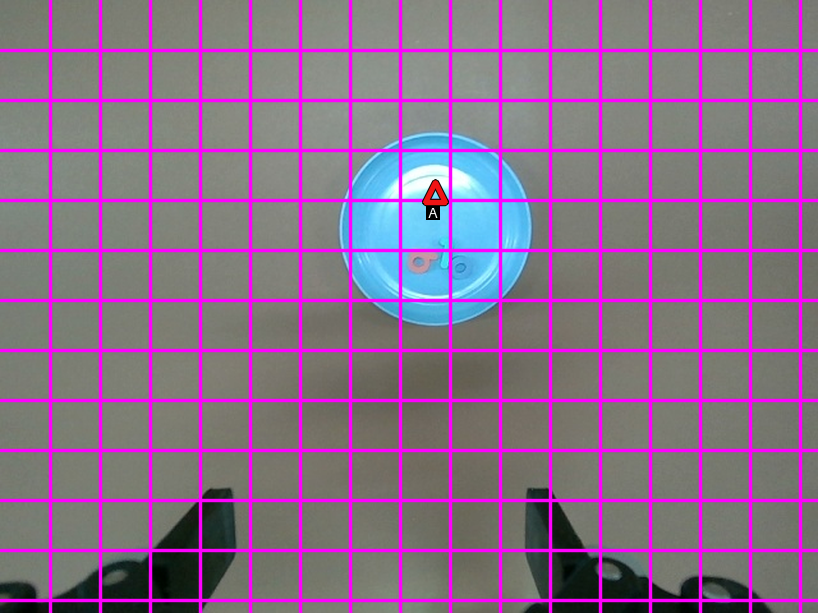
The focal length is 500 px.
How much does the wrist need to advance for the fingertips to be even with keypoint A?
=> 37 cm
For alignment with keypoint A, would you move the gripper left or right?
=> Right
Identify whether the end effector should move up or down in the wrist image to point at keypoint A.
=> Up
